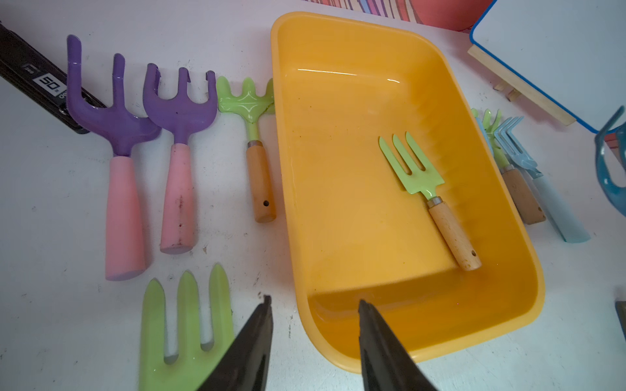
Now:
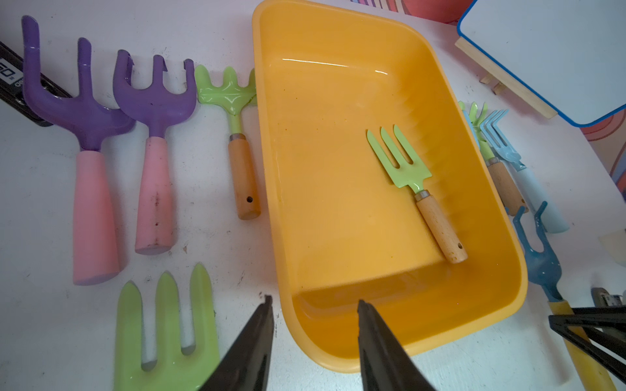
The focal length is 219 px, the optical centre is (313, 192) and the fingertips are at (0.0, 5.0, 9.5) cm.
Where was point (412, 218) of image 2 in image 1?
[424, 225]
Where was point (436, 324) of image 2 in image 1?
[449, 331]
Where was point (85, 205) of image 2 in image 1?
[117, 206]
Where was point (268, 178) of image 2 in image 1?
[284, 183]
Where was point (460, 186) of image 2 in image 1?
[474, 193]
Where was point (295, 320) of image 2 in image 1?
[311, 322]
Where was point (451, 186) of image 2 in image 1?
[464, 193]
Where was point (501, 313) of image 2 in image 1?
[517, 322]
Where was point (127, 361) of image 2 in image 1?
[151, 354]
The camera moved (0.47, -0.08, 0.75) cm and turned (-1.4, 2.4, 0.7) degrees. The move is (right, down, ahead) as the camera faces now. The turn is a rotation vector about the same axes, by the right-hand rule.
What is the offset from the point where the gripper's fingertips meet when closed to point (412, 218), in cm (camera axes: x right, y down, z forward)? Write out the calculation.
In image 1: (424, 225)
Lens distortion: small
Corrected for the turn = (424, 225) rotated by (1.4, -2.4, -0.7) degrees = (413, 218)
Disparity in x = 413 − 412 = 1 px, too small to triangulate
Depth ≈ 28.2 cm
Right of the camera ≈ 12.7 cm
Down from the camera ≈ 3.2 cm
Offset = (right, down, depth) − fingertips = (12.7, 3.2, 28.2) − (0.0, 5.0, 9.5) = (12.7, -1.8, 18.7) cm
Is that point where the fingertips would close? no
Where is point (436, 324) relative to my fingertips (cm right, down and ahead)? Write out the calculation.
In image 1: (449, 331)
Lens distortion: small
Corrected for the turn = (449, 331) rotated by (1.4, -2.4, -0.7) degrees = (436, 319)
Disparity in y = 319 − 324 = -5 px, too small to triangulate
Depth ≈ 18.7 cm
Right of the camera ≈ 10.5 cm
Down from the camera ≈ 10.6 cm
Offset = (right, down, depth) − fingertips = (10.5, 10.6, 18.7) − (0.0, 5.0, 9.5) = (10.5, 5.6, 9.2) cm
Is that point where the fingertips would close? no
